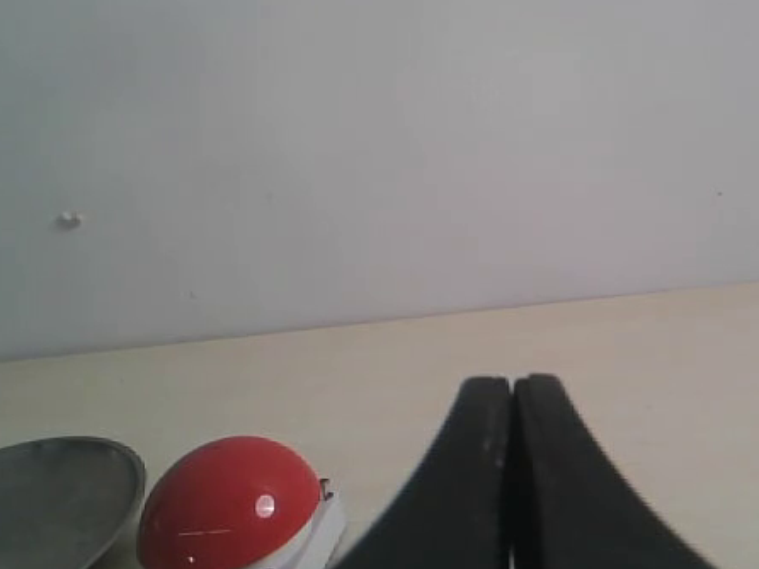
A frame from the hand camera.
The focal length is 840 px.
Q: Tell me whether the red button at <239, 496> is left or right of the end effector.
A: left
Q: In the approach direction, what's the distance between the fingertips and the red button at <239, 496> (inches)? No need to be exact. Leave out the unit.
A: 9
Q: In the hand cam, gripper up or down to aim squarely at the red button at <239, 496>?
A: down
